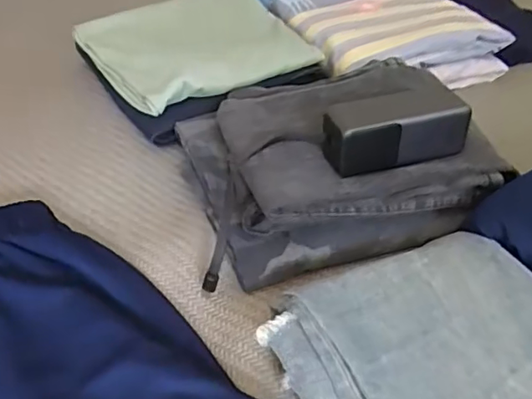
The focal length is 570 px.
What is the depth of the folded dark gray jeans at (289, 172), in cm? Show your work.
Endpoints: (213, 256), (516, 170)
True span ≈ 32.5 cm
Apparent span = sqrt((516 - 213)^2 + (256 - 170)^2) = 315 px
Distance = focal length * true span / apparent span = 570 * 32.5 / 315 = 58.8 cm
